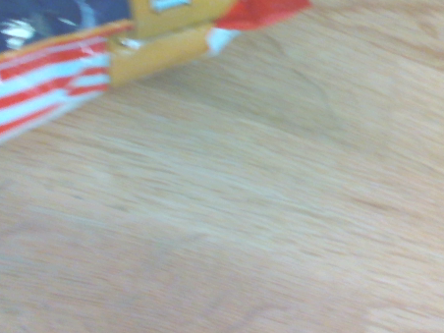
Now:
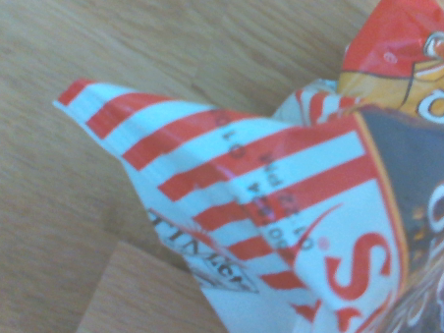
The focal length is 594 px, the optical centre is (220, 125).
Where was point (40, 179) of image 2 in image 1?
out of view
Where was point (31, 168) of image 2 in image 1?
out of view
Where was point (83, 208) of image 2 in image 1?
out of view
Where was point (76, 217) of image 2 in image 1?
out of view
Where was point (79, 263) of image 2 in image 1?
out of view
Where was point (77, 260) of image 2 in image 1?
out of view
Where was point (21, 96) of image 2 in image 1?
out of view
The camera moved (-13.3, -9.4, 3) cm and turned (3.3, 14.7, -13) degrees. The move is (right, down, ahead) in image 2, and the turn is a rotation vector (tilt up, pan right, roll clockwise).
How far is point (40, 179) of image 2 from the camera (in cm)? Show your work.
Same point in image 1: out of view, so can't triangulate
Depth by eye ≈ 15.3 cm
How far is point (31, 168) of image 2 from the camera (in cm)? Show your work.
Same point in image 1: out of view, so can't triangulate
Depth by eye ≈ 15.2 cm
